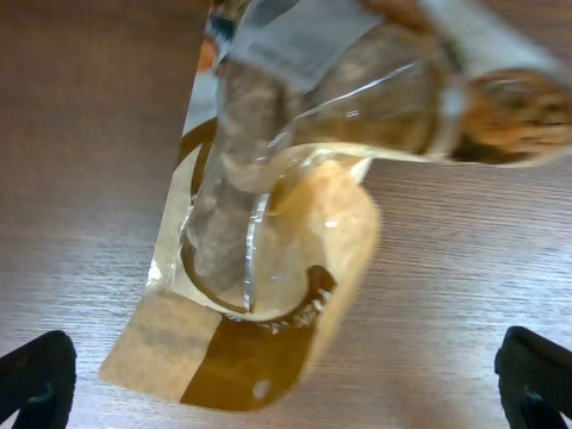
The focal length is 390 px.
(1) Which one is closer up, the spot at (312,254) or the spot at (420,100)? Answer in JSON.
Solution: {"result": "spot at (420,100)"}
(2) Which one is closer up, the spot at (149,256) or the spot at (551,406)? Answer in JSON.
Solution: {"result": "spot at (551,406)"}
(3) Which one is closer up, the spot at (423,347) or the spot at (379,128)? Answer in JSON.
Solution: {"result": "spot at (379,128)"}
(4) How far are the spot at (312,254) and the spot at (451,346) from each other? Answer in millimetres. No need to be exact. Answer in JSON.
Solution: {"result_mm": 132}
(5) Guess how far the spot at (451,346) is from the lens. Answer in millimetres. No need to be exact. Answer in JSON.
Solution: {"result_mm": 221}
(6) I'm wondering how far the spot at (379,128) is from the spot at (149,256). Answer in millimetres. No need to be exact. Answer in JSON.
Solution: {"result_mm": 140}
